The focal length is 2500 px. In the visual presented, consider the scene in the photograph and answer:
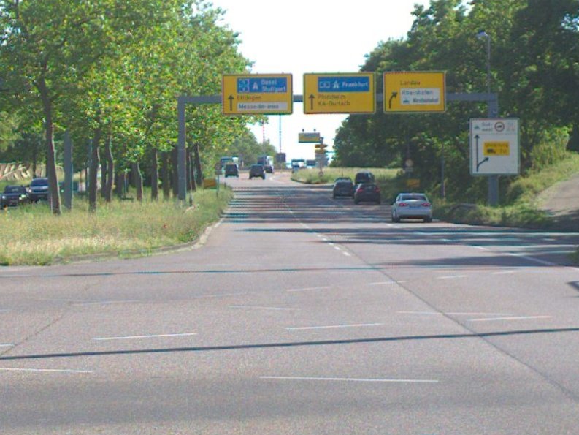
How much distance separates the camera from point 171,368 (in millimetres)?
21099

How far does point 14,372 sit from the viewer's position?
20.8 m

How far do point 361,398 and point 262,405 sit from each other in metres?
0.97

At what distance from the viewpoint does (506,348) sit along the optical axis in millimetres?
24283

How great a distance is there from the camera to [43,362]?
71.7 ft

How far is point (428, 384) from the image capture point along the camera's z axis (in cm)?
1987

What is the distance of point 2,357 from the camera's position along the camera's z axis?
22.7 meters

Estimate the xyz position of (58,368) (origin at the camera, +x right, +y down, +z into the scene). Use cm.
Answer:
(-194, 126, 2096)

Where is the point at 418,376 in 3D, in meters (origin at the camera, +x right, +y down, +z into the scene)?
(1.05, 1.28, 20.44)

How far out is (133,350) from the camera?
2375 centimetres

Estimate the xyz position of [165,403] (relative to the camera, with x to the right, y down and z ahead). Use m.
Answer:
(-0.90, 1.33, 17.98)

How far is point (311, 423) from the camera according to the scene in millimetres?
16523

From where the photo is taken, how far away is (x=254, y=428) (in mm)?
16185
